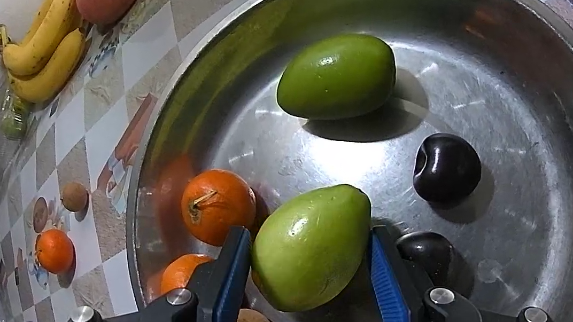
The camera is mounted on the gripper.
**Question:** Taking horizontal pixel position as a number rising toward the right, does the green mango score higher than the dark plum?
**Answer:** no

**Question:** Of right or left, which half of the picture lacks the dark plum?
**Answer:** left

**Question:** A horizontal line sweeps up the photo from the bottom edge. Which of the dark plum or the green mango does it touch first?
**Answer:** the dark plum

